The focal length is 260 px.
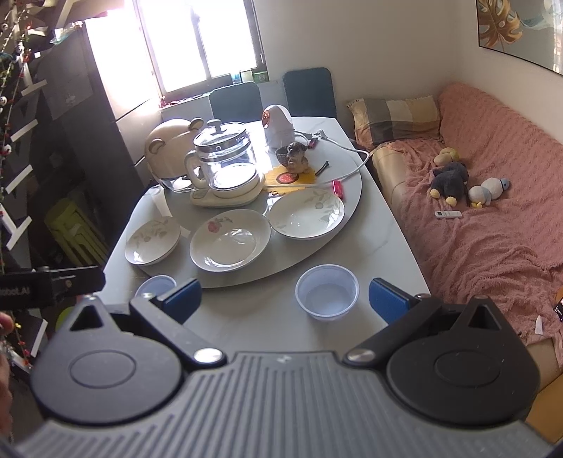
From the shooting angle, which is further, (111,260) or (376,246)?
(111,260)

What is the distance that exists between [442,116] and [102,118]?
7.905ft

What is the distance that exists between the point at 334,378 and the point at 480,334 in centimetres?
4.5

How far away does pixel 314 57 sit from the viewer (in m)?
1.625

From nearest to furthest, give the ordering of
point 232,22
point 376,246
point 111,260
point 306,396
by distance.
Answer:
point 306,396 < point 376,246 < point 111,260 < point 232,22

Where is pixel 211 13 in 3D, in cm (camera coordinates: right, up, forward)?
(-55.4, 153.6, 146.7)

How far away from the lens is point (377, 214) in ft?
2.168

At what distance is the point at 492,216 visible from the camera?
3.305 ft

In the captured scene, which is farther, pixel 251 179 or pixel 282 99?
pixel 282 99

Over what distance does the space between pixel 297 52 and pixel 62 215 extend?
6.619 feet

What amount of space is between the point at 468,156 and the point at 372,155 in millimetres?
684

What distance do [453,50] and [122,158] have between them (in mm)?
2600

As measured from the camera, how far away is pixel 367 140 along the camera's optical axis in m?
1.735

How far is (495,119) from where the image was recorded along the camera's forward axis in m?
1.132

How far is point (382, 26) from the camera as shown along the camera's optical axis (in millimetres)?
1414

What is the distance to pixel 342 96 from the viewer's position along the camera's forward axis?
180.0cm

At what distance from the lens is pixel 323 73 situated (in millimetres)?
1670

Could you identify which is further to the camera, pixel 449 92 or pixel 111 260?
pixel 449 92

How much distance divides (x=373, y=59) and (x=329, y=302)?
1816 millimetres

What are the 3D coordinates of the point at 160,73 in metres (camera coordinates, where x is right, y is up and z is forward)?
(-1.027, 1.191, 1.739)

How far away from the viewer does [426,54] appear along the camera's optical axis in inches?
58.91

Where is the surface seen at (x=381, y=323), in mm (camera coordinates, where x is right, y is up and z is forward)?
(181, -198, 436)

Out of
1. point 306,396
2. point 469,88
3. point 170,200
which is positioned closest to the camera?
point 306,396
